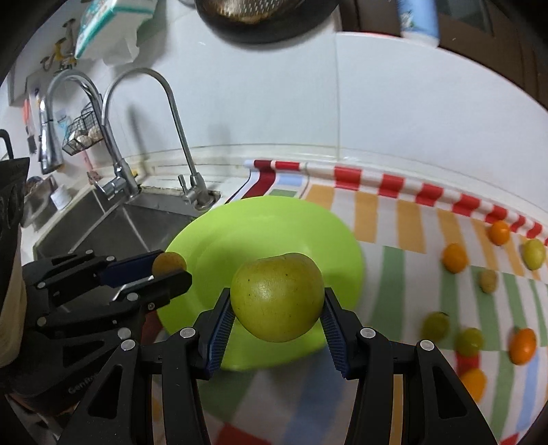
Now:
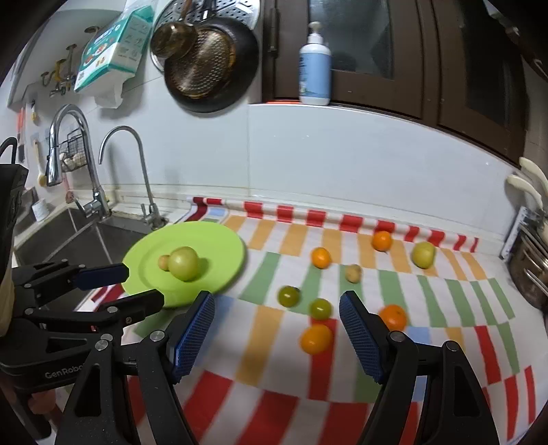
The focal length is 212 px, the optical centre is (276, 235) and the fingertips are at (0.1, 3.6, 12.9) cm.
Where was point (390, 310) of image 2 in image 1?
[526, 335]
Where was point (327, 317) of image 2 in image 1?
[476, 352]
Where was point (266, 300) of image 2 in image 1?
[404, 328]
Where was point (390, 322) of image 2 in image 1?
[525, 350]
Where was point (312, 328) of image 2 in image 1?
[463, 372]
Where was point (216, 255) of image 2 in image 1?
[314, 251]
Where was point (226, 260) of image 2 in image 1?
[336, 263]
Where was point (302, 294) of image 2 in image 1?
[449, 320]
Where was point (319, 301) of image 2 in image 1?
[470, 331]
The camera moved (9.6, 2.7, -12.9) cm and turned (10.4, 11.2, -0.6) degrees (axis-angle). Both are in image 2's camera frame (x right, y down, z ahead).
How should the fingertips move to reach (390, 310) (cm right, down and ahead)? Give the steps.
In image 1: (526, 335)
Lens distortion: too large to triangulate
Depth ≈ 21.9 cm
Right of the camera ≈ 13.8 cm
Down from the camera ≈ 9.2 cm
From the fingertips = (right, down, depth) - fingertips = (13.8, 9.2, 21.9) - (0.1, 3.6, 12.9) = (13.7, 5.6, 9.0) cm
Between the fingers? no
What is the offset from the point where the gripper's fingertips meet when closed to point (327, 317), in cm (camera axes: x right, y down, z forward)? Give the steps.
In image 1: (476, 352)
Lens distortion: too large to triangulate
Depth ≈ 24.3 cm
Right of the camera ≈ 6.3 cm
Down from the camera ≈ 10.2 cm
From the fingertips = (right, down, depth) - fingertips = (6.3, 10.2, 24.3) - (0.1, 3.6, 12.9) = (6.2, 6.6, 11.4) cm
Between the fingers? no
